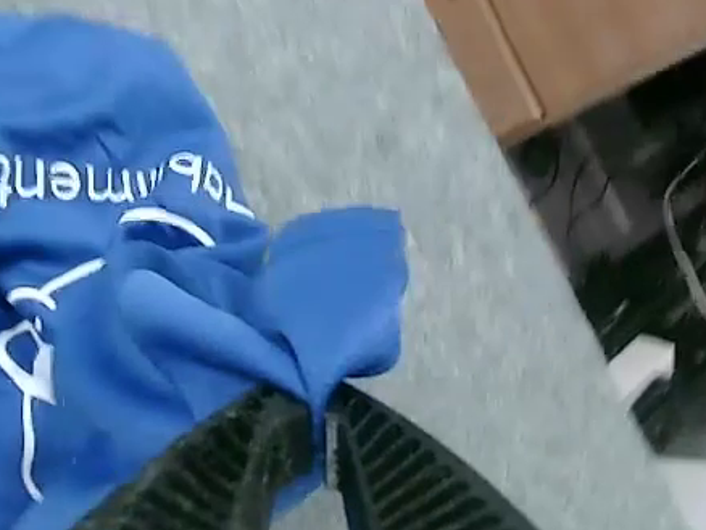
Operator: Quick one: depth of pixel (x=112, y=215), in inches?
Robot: approx. 9.9 inches
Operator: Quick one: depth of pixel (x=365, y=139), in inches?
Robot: approx. 14.9 inches
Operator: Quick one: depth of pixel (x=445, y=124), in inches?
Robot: approx. 15.8 inches
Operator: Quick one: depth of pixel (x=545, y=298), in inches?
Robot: approx. 16.4 inches
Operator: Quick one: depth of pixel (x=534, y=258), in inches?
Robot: approx. 16.3 inches
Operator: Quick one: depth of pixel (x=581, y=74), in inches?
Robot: approx. 47.5 inches
